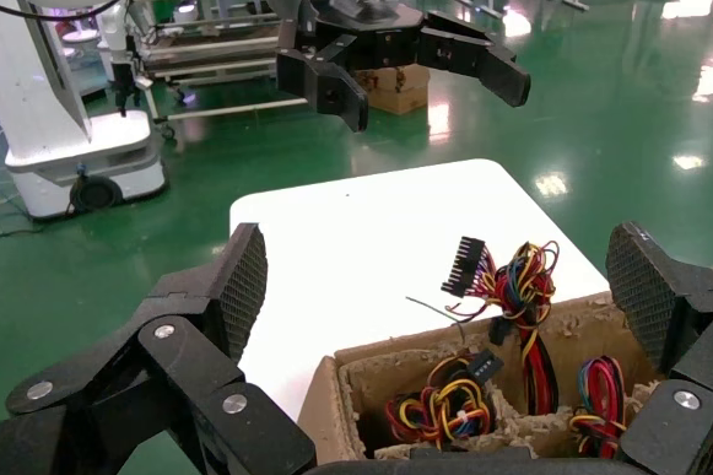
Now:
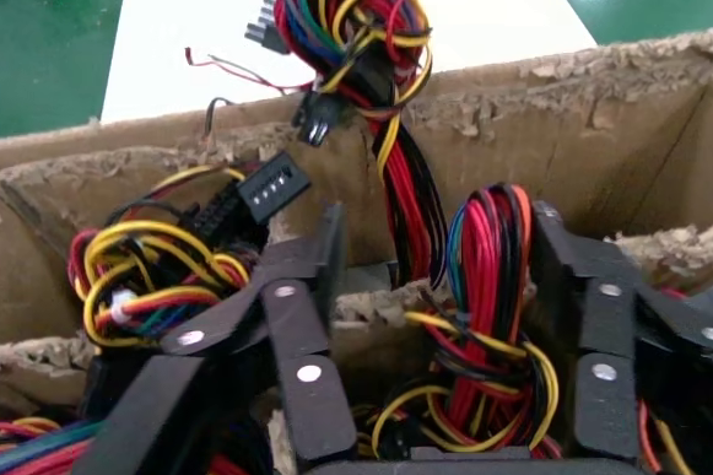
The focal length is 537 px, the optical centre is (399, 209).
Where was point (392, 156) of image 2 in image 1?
[532, 348]
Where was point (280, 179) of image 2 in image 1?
[488, 362]
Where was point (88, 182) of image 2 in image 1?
[383, 369]
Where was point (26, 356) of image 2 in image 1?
[397, 452]
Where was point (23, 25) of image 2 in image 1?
[71, 252]
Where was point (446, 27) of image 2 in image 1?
hidden
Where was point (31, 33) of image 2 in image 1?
[77, 259]
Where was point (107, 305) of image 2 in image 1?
[445, 419]
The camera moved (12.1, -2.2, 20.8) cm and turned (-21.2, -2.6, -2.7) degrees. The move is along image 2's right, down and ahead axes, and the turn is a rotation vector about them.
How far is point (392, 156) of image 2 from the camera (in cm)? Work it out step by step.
In image 1: (532, 348)
Lens distortion: small
Without the rotation = (532, 348) rotated by (21.2, 2.6, 2.7) degrees = (552, 153)
Parallax in x = 552 - 392 = 160 px
Pixels from centre = 552 - 399 = 153 px
Depth = (focal length * move right - pixels from centre * move ahead) / parallax = (537 * 12.1 - 153 * 20.8) / 160 = (6497.7 - 3182.4) / 160 = 3315.3 / 160 = 20.7 cm
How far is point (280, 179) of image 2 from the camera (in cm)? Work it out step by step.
In image 1: (488, 362)
Lens distortion: small
Without the rotation = (488, 362) rotated by (21.2, 2.6, 2.7) degrees = (507, 164)
Parallax in x = 507 - 280 = 227 px
Pixels from centre = 507 - 399 = 108 px
Depth = (focal length * move right - pixels from centre * move ahead) / parallax = (537 * 12.1 - 108 * 20.8) / 227 = (6497.7 - 2246.4) / 227 = 4251.3 / 227 = 18.7 cm
